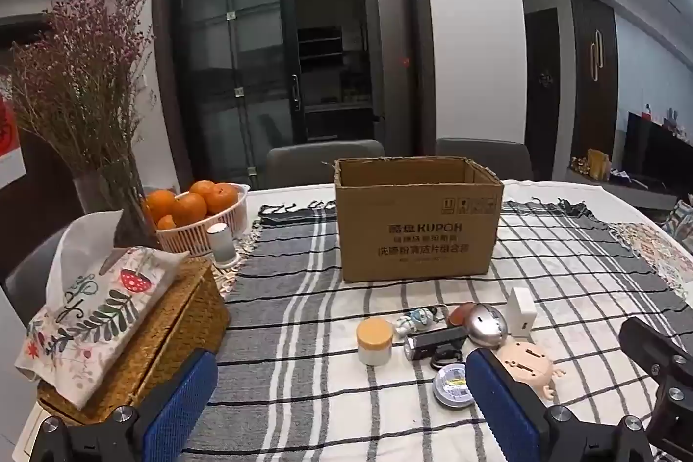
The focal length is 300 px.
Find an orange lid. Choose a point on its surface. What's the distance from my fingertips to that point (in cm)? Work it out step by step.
Where the fingertips would meet: pixel (340, 343), depth: about 13.1 cm
Orange lid: pixel (375, 333), depth: about 31.2 cm
Ahead = object depth - fingertip depth = 31.2 - 13.1 = 18.1 cm
Right of the fingertips: about 3.7 cm
Down from the fingertips: about 3.7 cm
Total distance = sqrt(ahead^2 + right^2 + down^2) = sqrt(18.1^2 + 3.7^2 + 3.7^2) = 18.8 cm
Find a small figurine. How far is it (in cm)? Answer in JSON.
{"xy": [525, 361], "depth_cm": 25.7}
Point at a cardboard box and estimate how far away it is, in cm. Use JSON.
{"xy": [413, 218], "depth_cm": 38.2}
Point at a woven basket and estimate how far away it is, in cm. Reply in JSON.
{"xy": [190, 317], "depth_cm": 29.6}
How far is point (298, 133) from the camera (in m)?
1.61
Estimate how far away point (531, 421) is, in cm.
6.1
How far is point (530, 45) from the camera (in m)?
2.28
